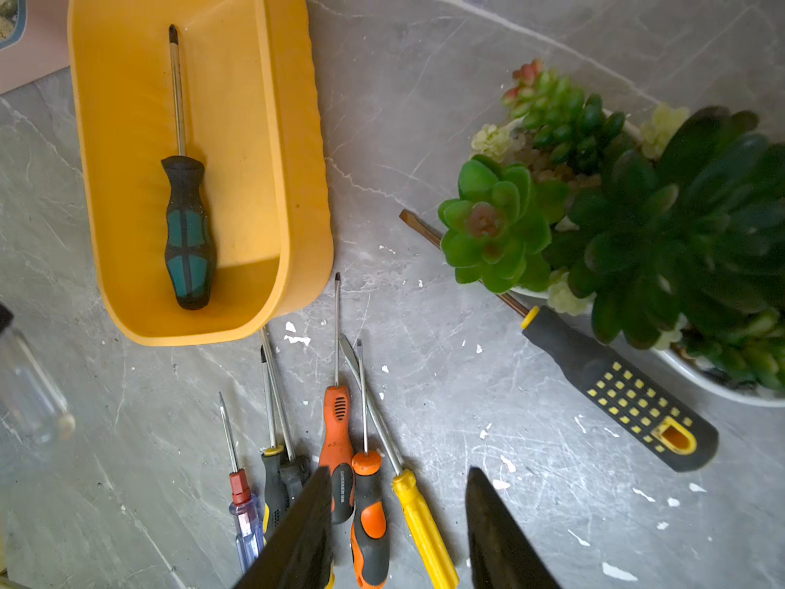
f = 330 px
| finger-to-yellow tray @ (250, 93) gap | 27.3 cm |
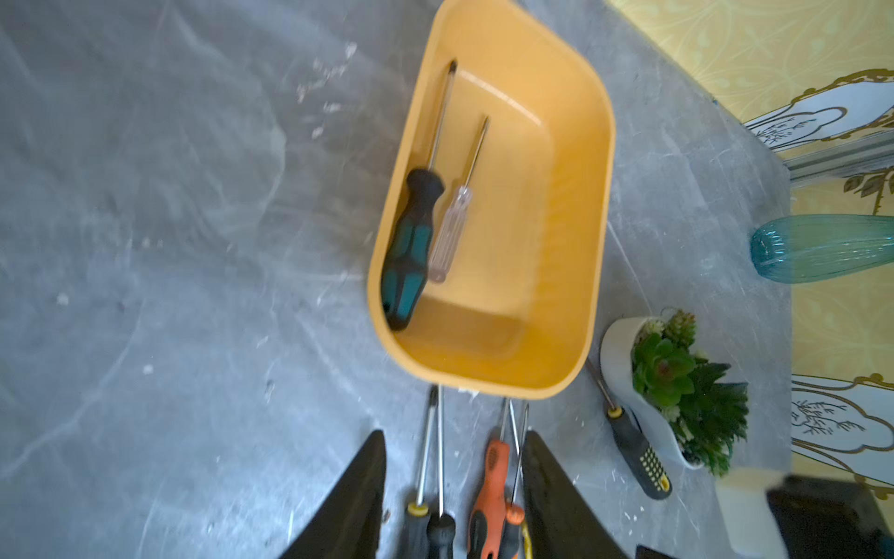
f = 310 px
| finger-to-black screwdriver @ (405, 270) gap | 12.4 cm |
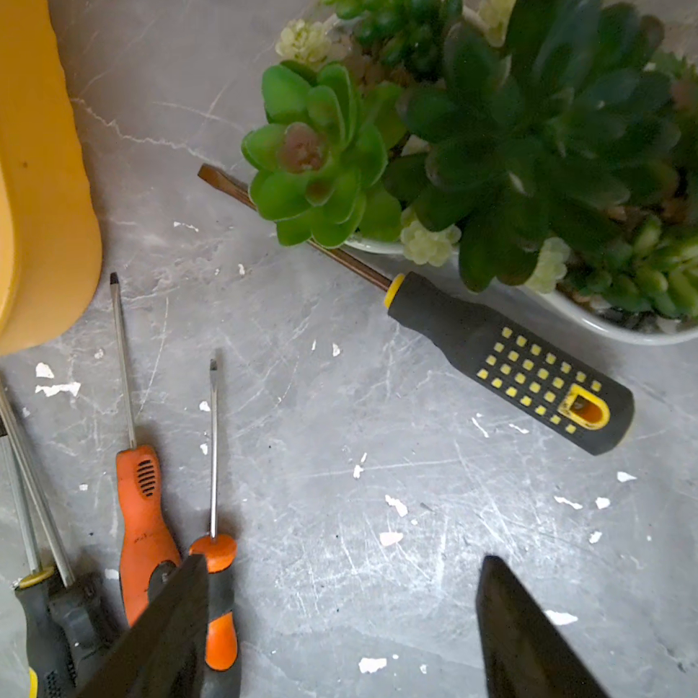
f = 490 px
| finger-to-orange screwdriver @ (221, 690) gap | 15.6 cm |
